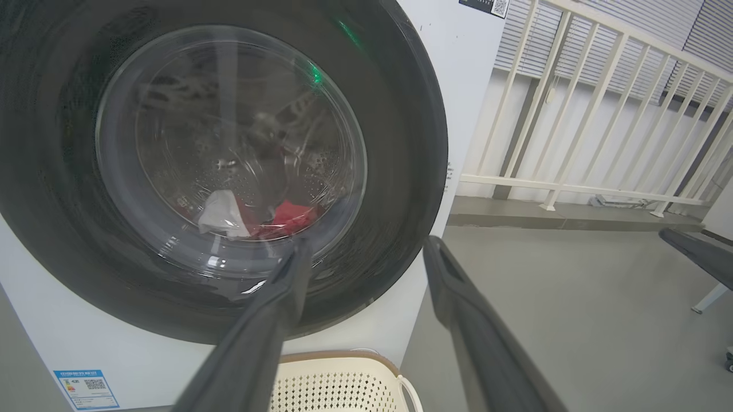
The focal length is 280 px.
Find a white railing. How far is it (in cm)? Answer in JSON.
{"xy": [653, 185], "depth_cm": 179.2}
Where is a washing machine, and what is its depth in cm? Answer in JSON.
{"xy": [227, 127], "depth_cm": 37.7}
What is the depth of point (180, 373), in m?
0.463
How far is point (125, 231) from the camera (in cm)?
33.1
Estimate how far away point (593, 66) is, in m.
1.305
